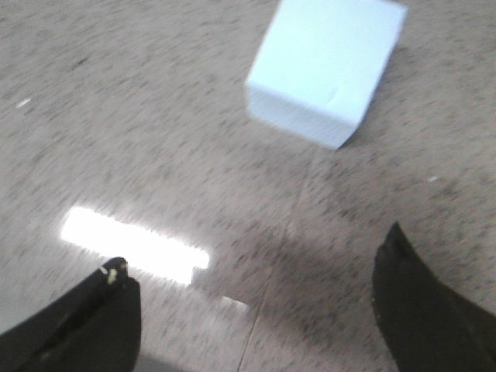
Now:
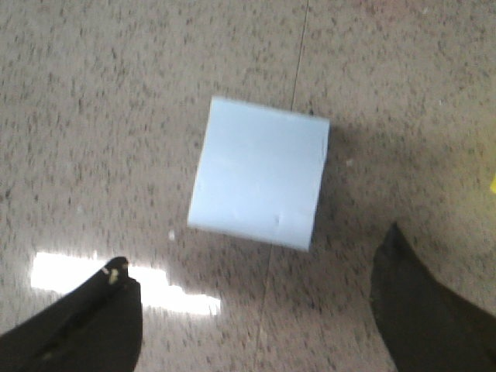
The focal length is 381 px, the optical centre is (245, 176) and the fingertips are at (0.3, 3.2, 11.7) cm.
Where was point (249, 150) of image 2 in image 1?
[318, 25]
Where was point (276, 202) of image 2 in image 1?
[334, 78]
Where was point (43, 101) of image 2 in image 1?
out of view
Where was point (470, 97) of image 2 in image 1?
out of view
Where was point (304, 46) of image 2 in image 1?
out of view
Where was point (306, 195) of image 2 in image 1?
[366, 74]
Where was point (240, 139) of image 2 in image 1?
[311, 15]
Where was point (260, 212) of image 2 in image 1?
[315, 84]
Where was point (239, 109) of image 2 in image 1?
out of view
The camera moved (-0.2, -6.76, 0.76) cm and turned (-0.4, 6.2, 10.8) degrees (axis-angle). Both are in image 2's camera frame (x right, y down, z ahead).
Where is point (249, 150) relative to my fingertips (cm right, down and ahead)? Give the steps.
In image 1: (318, 25)
Lens distortion: small
Corrected for the turn = (318, 25) rotated by (0.4, -6.2, -10.8) degrees = (247, 16)
Parallax in y = 16 - 150 = -134 px
Pixels from centre = 16 - 176 = -160 px
Depth = (focal length * move down - pixels from centre * move ahead) / parallax = (381 * (-6.76) - (-160) * 0.76) / (-134) = (-2575.56 - (-121.6)) / (-134) = -2453.96 / (-134) = 18.3 cm
Right of the camera = (x - centre x) * depth / focal length = (249 - 245) * 18.3 / 381 = 0.2 cm
Down from the camera = (y - centre y) * depth / focal length = (150 - 176) * 18.3 / 381 = -1.2 cm
From the fingertips = (right, down, depth) - fingertips = (0.2, -1.2, 18.3) - (0.3, 3.2, 11.7) = (-0.1, -4.4, 6.6) cm
Between the fingers? no
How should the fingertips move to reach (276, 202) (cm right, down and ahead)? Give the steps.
In image 1: (334, 78)
Lens distortion: small
Corrected for the turn = (334, 78) rotated by (0.4, -6.2, -10.8) degrees = (272, 66)
Parallax in y = 66 - 202 = -136 px
Pixels from centre = 66 - 176 = -110 px
Depth = (focal length * move down - pixels from centre * move ahead) / parallax = (381 * (-6.76) - (-110) * 0.76) / (-136) = (-2575.56 - (-83.6)) / (-136) = -2491.96 / (-136) = 18.3 cm
Right of the camera = (x - centre x) * depth / focal length = (276 - 245) * 18.3 / 381 = 1.5 cm
Down from the camera = (y - centre y) * depth / focal length = (202 - 176) * 18.3 / 381 = 1.2 cm
From the fingertips = (right, down, depth) - fingertips = (1.5, 1.2, 18.3) - (0.3, 3.2, 11.7) = (1.2, -2.0, 6.6) cm
Between the fingers? no
